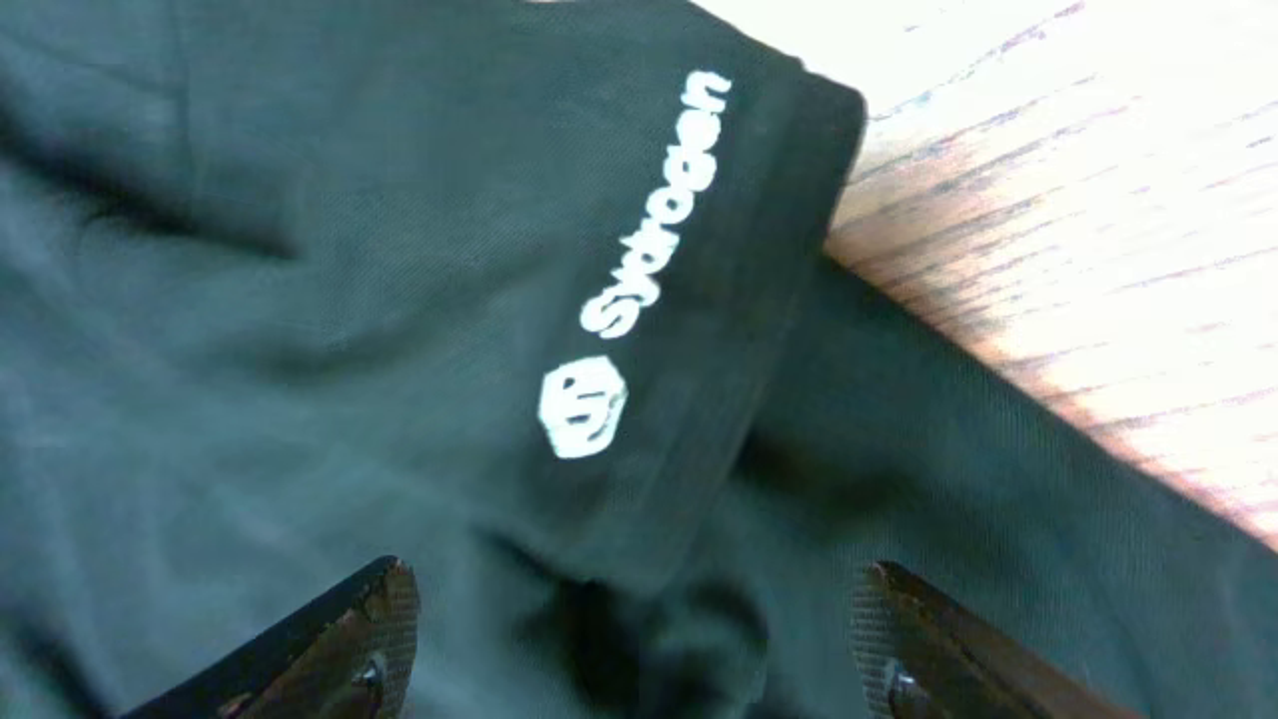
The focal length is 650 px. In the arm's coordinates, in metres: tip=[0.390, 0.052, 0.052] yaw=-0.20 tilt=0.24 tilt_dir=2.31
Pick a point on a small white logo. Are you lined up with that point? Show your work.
Small white logo: pixel (584, 388)
Going straight down, the gripper lands at: (680, 447)
Offset right in the image: about -0.022 m
Offset up in the image: about 0.013 m
Image right, in the arm's axes = (cos(yaw), sin(yaw)) = (cos(-0.20), sin(-0.20)) = (0.980, -0.199)
Image up, in the arm's axes = (-sin(yaw), cos(yaw)) = (0.199, 0.980)
Move = offset right * image right + offset up * image up = -0.022 * (0.980, -0.199) + 0.013 * (0.199, 0.980) = (-0.019, 0.017) m
New position = tip + move = (0.390, 0.052) + (-0.019, 0.017) = (0.371, 0.069) m
Distance to move = sqrt((-0.019)^2 + 0.017^2) = 0.025 m
Lined up (within 0.02 m)? 0.025 >= 0.02, so no
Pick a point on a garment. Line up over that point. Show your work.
Garment: pixel (388, 218)
Going straight down, the gripper lands at: (680, 447)
Offset right in the image: about -0.071 m
Offset up in the image: about 0.048 m
Image right, in the arm's axes = (cos(yaw), sin(yaw)) = (cos(-0.20), sin(-0.20)) = (0.980, -0.199)
Image up, in the arm's axes = (-sin(yaw), cos(yaw)) = (0.199, 0.980)
Move = offset right * image right + offset up * image up = -0.071 * (0.980, -0.199) + 0.048 * (0.199, 0.980) = (-0.060, 0.061) m
New position = tip + move = (0.390, 0.052) + (-0.060, 0.061) = (0.330, 0.113) m
Distance to move = sqrt((-0.060)^2 + 0.061^2) = 0.086 m
Lined up already (within 0.02 m)? 0.086 >= 0.02, so no
